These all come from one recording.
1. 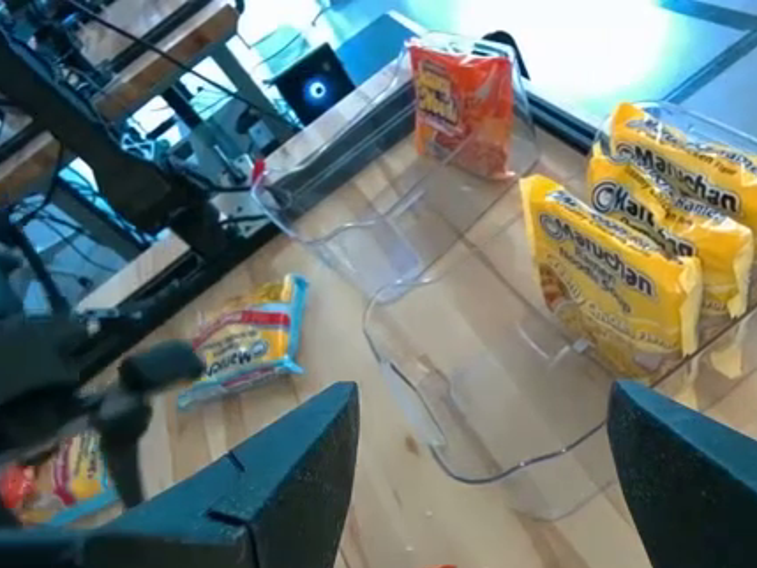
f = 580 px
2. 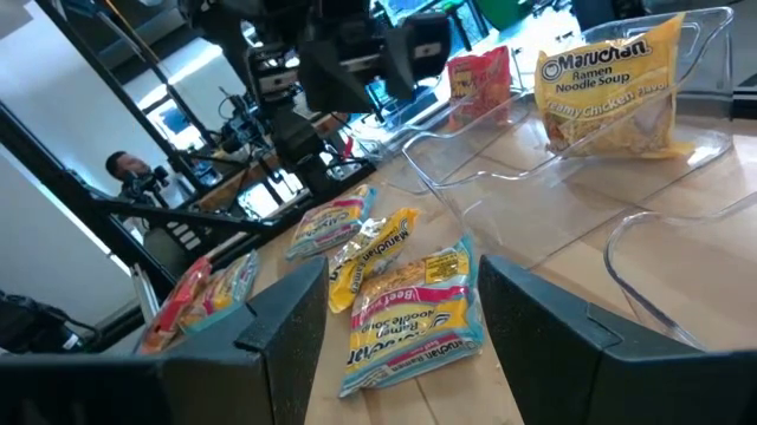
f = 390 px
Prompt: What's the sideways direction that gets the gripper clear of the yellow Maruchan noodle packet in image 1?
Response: left

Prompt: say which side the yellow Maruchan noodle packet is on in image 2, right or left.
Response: right

